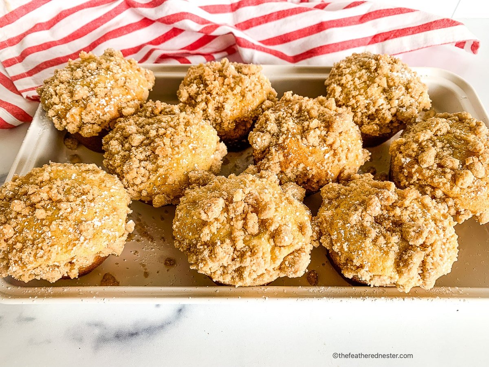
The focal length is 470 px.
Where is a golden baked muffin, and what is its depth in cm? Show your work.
Pixel: (386, 233)
Endpoints: (320, 208), (455, 259)
Apparent span = sqrt((455 - 320)^2 + (259 - 208)^2) = 144 px
Physical span ≈ 8.2 cm
Distance = focal length * physical span / apparent span = 470 * 8.2 / 144 = 26.8 cm
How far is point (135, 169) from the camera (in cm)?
29.2
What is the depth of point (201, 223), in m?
0.27
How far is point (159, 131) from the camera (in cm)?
29.8
